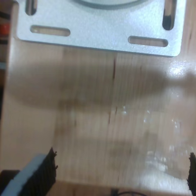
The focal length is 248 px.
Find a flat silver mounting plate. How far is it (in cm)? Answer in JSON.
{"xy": [105, 34], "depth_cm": 20.3}
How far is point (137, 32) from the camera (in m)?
0.20
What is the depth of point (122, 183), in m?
0.22
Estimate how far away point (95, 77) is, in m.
0.21
